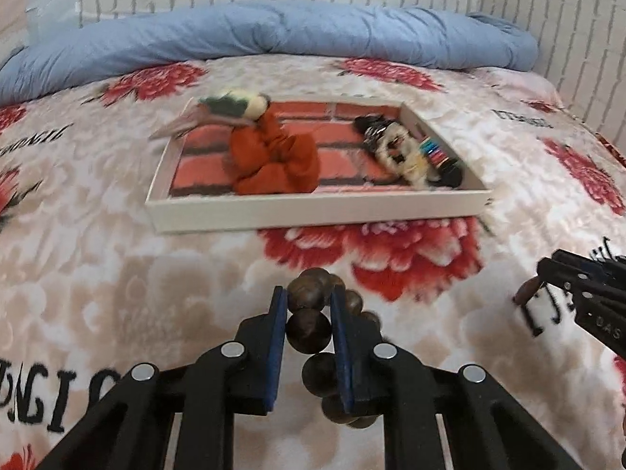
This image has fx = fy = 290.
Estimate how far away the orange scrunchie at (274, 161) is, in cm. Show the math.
Real span ≈ 7.7 cm
Edge pixels: (231, 152), (316, 149)
Apparent span = √((316 - 231)² + (152 - 149)²) = 85 px
Distance = focal length × real span / apparent span = 290 × 7.7 / 85 = 26.3 cm
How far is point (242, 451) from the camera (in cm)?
12.4
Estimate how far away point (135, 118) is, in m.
0.39
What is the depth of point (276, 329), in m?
0.09
